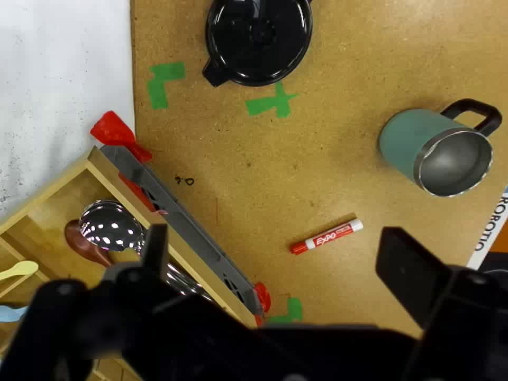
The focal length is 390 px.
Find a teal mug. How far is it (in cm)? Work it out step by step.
Position in the image: (438, 150)
Edges: (437, 113), (453, 195)
Span in pixels = sqrt((453 - 437)**2 + (195 - 113)**2) = 84 px
Real span ~ 10.7 cm
Distance from the camera = focal length * real span / span in pixels = 390 * 10.7 / 84 = 49.7 cm
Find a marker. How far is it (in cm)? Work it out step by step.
Position in the image: (352, 226)
Edges: (291, 251), (361, 222)
Span in pixels = sqrt((361 - 291)**2 + (251 - 222)**2) = 76 px
Real span ~ 12.0 cm
Distance from the camera = focal length * real span / span in pixels = 390 * 12.0 / 76 = 61.6 cm
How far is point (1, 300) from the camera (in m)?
0.52
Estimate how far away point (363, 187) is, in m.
0.61
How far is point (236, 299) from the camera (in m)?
0.53
